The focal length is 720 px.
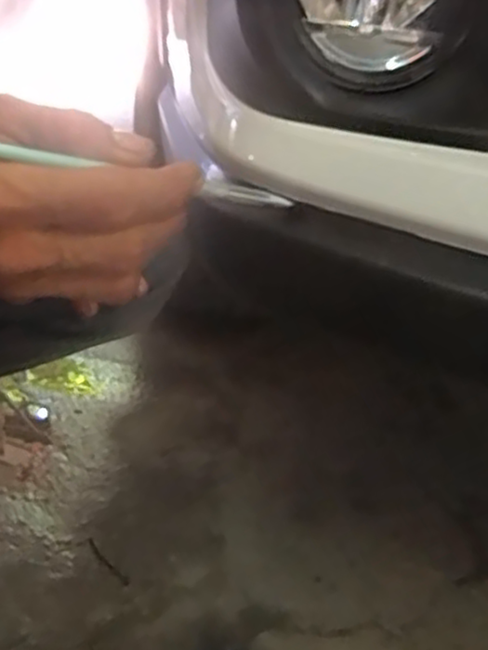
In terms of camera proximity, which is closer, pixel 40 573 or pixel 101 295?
pixel 101 295

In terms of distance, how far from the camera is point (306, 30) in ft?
1.097

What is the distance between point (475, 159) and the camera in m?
0.306

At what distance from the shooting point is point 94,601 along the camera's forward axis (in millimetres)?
531

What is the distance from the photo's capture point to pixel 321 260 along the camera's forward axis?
3.374 ft

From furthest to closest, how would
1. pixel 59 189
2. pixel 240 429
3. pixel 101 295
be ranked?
1. pixel 240 429
2. pixel 101 295
3. pixel 59 189

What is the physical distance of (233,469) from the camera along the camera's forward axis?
70.7cm

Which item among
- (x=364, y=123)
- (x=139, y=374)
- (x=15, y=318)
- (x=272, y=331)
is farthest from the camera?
(x=272, y=331)

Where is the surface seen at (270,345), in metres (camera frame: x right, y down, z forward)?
(0.035, 0.029, 0.965)

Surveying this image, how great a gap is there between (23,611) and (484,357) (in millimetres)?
651

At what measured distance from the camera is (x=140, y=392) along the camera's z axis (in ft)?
2.730

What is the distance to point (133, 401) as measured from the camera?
0.808 meters

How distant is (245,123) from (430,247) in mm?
123

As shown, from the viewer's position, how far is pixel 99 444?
2.373 ft

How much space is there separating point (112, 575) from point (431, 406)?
1.536ft

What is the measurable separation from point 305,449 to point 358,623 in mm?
224

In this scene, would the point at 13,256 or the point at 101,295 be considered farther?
the point at 101,295

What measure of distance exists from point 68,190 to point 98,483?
46.5cm

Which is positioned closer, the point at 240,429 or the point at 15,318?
the point at 15,318

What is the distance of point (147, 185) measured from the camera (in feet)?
0.863

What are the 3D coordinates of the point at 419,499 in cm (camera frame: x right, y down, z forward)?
(17.1, 17.2, 71.1)

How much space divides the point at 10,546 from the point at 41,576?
0.143ft

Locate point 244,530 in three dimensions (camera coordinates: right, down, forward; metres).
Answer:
(0.000, 0.182, 0.624)
